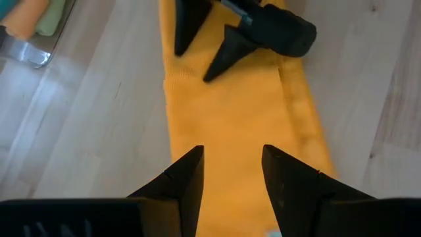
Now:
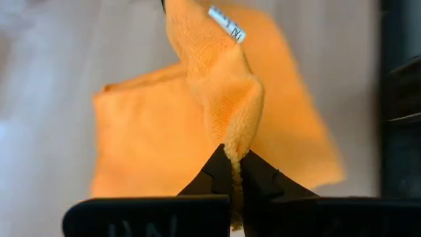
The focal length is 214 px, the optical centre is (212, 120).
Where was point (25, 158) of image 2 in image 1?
[122, 103]
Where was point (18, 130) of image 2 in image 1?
[118, 77]
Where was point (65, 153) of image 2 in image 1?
[159, 105]
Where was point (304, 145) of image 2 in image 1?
out of view
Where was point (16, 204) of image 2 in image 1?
[112, 142]
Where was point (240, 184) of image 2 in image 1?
on the gripper
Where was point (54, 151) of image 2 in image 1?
[149, 101]
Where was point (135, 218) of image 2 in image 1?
on the gripper
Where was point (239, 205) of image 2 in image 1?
on the gripper
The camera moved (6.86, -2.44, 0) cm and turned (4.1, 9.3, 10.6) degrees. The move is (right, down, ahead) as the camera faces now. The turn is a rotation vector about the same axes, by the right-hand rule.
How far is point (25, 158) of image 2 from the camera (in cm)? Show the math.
Match in image 1: (122, 103)
Lens distortion: small
With the camera's turn undone = (122, 103) rotated by (-4.1, -9.3, -10.6) degrees = (78, 139)
Disparity in x = 78 − 25 = 53 px
Pixels from centre = 78 − 212 = -134 px
Depth = (focal length × move right − pixels from centre × move ahead) ÷ disparity = (214 × 6.86 − (-134) × 0) ÷ 53 = (1468.04 − 0) ÷ 53 = 1468.04 ÷ 53 = 27.7 cm
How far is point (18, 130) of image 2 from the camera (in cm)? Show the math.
Match in image 1: (118, 77)
Lens distortion: small
With the camera's turn undone = (118, 77) rotated by (-4.1, -9.3, -10.6) degrees = (69, 112)
Disparity in x = 69 − 18 = 51 px
Pixels from centre = 69 − 212 = -143 px
Depth = (focal length × move right − pixels from centre × move ahead) ÷ disparity = (214 × 6.86 − (-143) × 0) ÷ 51 = (1468.04 − 0) ÷ 51 = 1468.04 ÷ 51 = 28.8 cm
